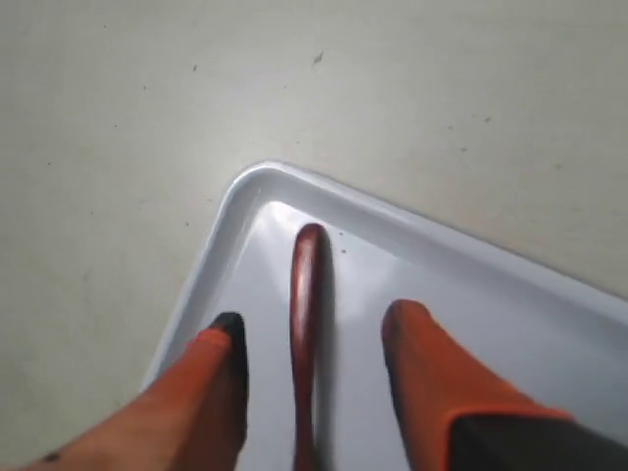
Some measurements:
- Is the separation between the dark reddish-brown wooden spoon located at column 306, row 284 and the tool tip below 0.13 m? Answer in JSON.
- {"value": true}
